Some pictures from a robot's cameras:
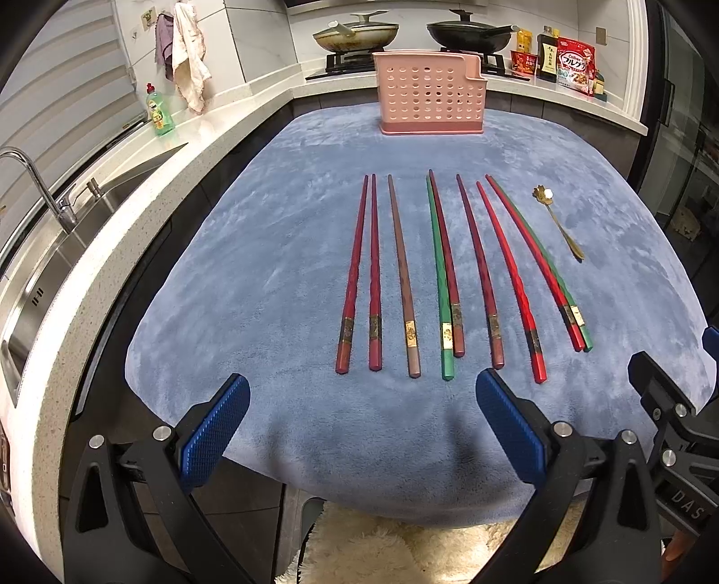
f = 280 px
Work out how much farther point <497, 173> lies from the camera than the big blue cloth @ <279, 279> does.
around 0.076 metres
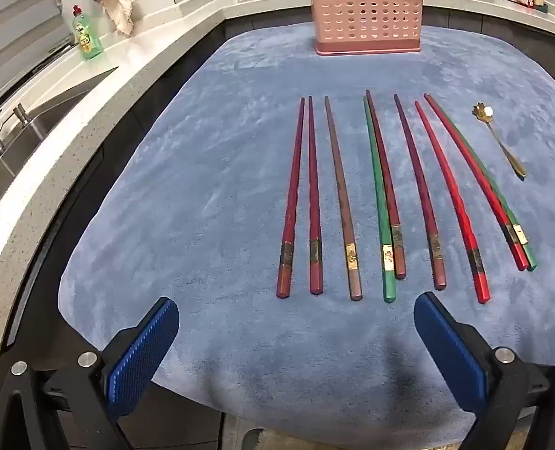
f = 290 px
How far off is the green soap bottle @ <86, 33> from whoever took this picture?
around 0.662 metres
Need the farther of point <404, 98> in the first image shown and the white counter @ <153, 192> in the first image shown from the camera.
point <404, 98> in the first image shown
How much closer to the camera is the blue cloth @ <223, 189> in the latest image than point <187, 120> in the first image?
0.455 metres
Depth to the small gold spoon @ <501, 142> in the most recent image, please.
around 0.231 metres
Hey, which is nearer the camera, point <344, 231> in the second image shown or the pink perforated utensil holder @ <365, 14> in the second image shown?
point <344, 231> in the second image shown
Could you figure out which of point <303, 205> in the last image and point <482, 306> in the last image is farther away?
point <303, 205> in the last image
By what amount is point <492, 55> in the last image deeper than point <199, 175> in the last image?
around 0.088 metres
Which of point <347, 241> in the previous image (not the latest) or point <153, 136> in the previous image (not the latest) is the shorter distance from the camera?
point <347, 241> in the previous image (not the latest)
